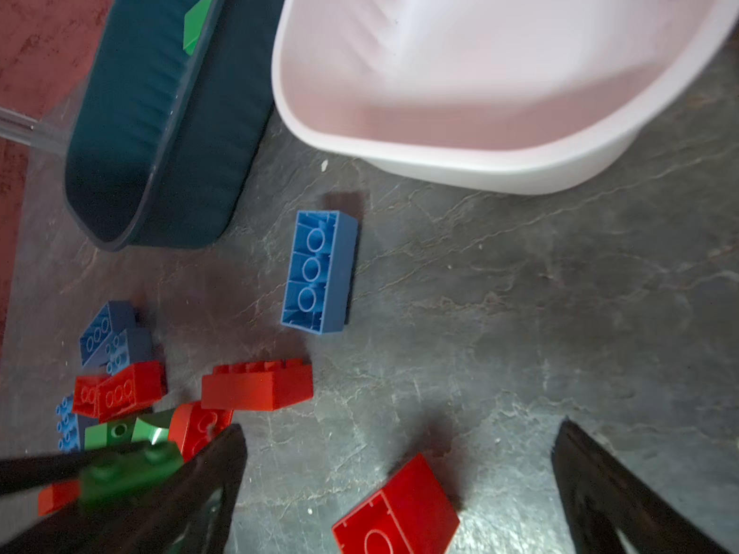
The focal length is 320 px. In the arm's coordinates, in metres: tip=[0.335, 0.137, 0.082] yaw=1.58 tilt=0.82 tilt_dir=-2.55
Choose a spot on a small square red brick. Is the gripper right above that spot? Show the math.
Small square red brick: pixel (396, 507)
Spot straight below the gripper: (465, 398)
Offset right in the picture ≈ -0.017 m
Offset up in the picture ≈ -0.033 m
Picture right, in the arm's axes = (cos(yaw), sin(yaw)) = (cos(1.58), sin(1.58)) = (-0.009, 1.000)
Picture up, in the arm's axes = (-sin(yaw), cos(yaw)) = (-1.000, -0.009)
Move = offset right · picture right + offset up · picture up = -0.017 · (-0.009, 1.000) + (-0.033) · (-1.000, -0.009) = (0.033, -0.017) m
Target = tip + move = (0.335, 0.137) + (0.033, -0.017) = (0.368, 0.120) m
Distance to move = √(0.033² + (-0.017)²) = 0.037 m
Lined up (within 0.02 m)? 0.037 ≥ 0.02, so no
